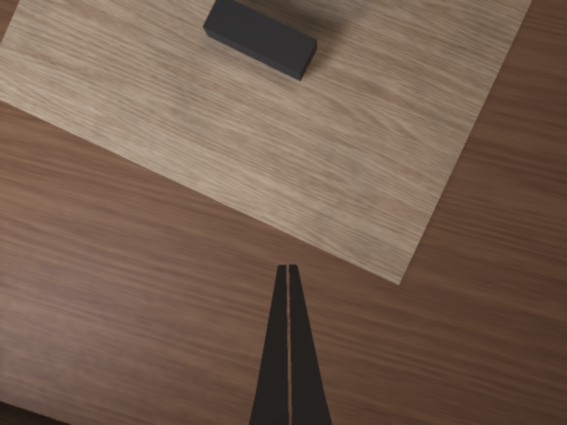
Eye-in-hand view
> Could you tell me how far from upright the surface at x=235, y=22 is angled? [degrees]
90°
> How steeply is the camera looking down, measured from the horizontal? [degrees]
85°
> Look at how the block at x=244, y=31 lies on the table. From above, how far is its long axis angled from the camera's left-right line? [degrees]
27°
